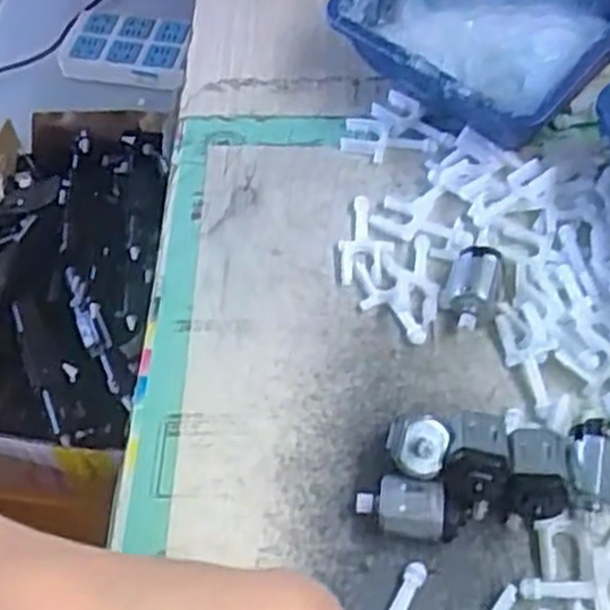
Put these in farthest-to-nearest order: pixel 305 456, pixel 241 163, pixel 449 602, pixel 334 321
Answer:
pixel 241 163 → pixel 334 321 → pixel 305 456 → pixel 449 602

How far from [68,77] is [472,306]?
777mm

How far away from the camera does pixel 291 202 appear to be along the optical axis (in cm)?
35.6

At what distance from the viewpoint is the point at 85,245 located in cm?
68.6

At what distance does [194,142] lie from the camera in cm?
37.5

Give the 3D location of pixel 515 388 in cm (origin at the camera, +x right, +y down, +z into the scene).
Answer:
(7.6, 3.0, 30.8)

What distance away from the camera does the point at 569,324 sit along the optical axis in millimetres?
306

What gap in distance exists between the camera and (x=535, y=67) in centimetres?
35.4

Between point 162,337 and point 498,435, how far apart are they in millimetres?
130

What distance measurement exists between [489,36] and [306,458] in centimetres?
20.7

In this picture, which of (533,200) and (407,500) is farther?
(533,200)

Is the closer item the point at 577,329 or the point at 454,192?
the point at 577,329

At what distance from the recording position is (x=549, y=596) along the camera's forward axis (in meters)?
0.26

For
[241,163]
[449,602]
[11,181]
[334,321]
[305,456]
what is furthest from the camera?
[11,181]

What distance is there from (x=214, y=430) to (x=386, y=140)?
0.491ft

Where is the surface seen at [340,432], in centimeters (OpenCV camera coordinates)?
(1.2, 4.4, 29.8)

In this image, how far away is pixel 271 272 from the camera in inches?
13.15

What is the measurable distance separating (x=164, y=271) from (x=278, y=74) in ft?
0.39

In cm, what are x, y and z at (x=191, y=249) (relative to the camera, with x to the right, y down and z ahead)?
(-4.6, -2.2, 34.5)

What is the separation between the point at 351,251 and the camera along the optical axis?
336mm

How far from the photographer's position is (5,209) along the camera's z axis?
28.24 inches

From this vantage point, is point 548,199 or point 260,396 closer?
point 260,396

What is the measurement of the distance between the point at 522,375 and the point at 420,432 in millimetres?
59
